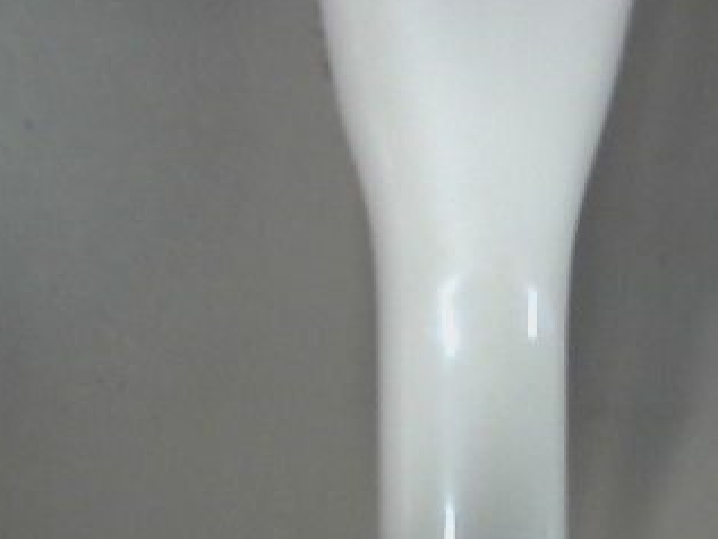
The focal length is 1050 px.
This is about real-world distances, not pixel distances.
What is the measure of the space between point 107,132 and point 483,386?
10.9 centimetres

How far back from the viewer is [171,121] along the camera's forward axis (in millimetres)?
204

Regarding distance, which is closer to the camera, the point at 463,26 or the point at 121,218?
the point at 463,26

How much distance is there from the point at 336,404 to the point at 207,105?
6.7cm

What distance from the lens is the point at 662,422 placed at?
230 mm

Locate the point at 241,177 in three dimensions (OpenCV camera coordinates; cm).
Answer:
(-2.3, -1.8, 20.8)

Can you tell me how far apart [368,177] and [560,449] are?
42mm

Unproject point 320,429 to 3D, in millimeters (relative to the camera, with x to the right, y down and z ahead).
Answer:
(-8, 34, 224)

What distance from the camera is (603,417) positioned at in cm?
22.8

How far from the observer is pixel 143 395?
21.9cm

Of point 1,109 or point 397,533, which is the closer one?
point 397,533

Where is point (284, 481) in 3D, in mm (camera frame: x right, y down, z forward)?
(-16, 46, 227)

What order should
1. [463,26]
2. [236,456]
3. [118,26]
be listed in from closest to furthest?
[463,26]
[118,26]
[236,456]

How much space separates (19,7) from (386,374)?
0.110m

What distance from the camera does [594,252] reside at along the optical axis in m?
0.218

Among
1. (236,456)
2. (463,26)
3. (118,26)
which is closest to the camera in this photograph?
(463,26)

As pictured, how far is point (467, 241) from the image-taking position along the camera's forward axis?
0.125 meters

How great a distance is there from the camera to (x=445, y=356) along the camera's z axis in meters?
0.125

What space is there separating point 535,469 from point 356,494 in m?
0.110

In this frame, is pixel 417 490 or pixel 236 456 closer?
pixel 417 490

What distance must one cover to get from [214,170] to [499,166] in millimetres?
95

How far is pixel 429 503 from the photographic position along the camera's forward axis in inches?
4.88

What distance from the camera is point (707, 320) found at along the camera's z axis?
224 mm
